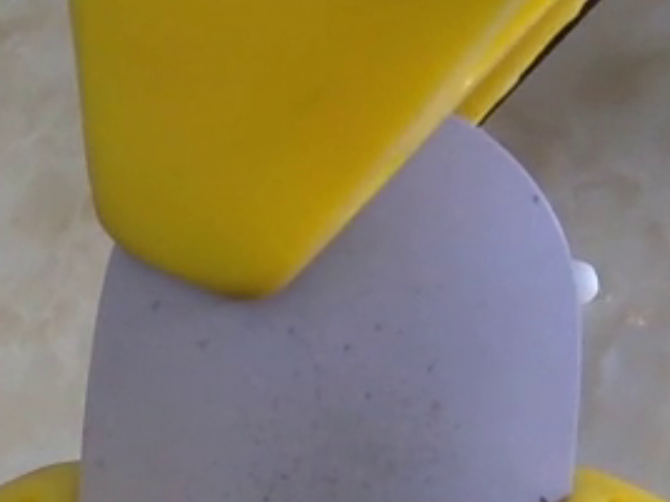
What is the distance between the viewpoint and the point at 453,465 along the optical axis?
3.06 inches

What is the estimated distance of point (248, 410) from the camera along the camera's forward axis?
0.077 meters

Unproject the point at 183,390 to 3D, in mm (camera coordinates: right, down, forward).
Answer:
(-12, 11, 77)

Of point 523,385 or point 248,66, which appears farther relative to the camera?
point 523,385

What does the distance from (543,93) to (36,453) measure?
17.5 cm

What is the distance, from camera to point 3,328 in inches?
10.89

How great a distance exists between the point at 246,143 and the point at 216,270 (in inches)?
0.50

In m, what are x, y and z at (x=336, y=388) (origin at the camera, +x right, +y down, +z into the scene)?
(0.000, 0.010, 0.077)

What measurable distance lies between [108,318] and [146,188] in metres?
0.014

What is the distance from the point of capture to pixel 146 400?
0.077 metres

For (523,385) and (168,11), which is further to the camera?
(523,385)

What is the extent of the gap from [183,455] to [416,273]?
0.023 metres

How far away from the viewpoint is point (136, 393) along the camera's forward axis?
3.04 inches

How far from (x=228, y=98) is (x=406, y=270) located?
2.3cm

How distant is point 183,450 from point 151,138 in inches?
1.01

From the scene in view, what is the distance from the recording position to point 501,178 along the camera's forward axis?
7.8 centimetres

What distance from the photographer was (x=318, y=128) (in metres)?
0.060

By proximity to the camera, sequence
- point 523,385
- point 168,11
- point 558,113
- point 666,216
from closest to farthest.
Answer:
point 168,11
point 523,385
point 666,216
point 558,113

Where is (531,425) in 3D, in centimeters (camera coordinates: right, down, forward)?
(1.5, 1.4, 7.9)

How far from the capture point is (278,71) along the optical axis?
58 mm

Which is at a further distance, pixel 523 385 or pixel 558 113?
pixel 558 113

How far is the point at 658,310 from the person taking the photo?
25.3 centimetres

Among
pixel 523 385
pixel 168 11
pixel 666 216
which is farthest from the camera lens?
pixel 666 216
